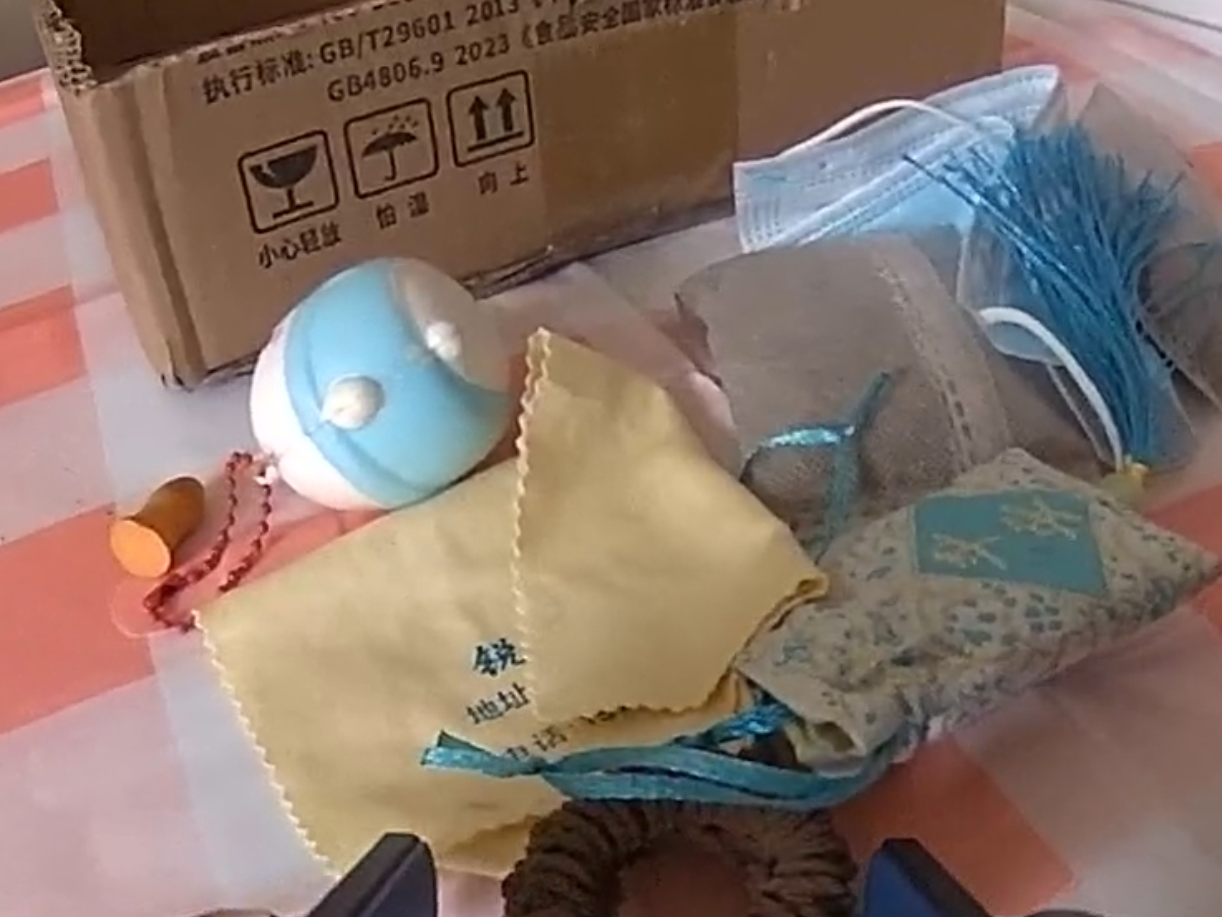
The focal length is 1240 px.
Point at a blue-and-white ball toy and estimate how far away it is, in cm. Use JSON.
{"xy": [387, 380], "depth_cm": 20.8}
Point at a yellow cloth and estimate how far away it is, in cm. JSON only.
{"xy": [599, 574], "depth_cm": 21.7}
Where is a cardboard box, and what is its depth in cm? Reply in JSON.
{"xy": [498, 58], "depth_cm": 25.6}
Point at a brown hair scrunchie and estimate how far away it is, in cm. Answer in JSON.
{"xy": [562, 896], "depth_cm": 15.2}
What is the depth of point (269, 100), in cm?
23.4
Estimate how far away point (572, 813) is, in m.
0.159
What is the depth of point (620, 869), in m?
0.163
